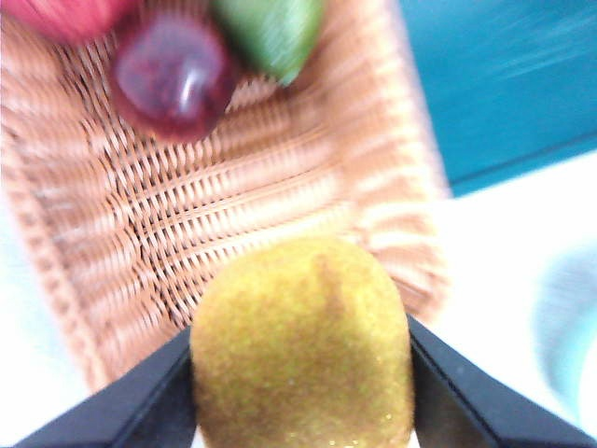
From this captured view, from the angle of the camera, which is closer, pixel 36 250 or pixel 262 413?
pixel 262 413

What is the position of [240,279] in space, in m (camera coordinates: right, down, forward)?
(-0.014, 0.012, 0.092)

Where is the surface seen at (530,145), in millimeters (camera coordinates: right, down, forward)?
(151, -53, 287)

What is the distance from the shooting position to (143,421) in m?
0.080

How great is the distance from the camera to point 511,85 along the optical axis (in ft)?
0.925

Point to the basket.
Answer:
(234,206)

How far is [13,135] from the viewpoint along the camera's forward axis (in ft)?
0.650

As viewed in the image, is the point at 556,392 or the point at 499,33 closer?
the point at 499,33

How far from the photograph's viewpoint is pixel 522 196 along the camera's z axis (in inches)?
11.43

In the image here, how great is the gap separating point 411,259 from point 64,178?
187 millimetres

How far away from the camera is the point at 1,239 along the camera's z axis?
25.6cm

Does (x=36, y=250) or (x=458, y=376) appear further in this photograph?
(x=36, y=250)

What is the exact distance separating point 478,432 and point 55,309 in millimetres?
199

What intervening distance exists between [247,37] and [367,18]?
0.059 metres

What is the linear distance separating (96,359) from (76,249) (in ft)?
0.180

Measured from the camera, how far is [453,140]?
28.1cm

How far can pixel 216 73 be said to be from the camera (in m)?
0.204

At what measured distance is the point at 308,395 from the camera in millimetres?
84

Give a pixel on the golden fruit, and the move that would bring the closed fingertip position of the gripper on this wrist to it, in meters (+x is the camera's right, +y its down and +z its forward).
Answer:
[303,346], offset (-0.001, -0.005, -0.039)
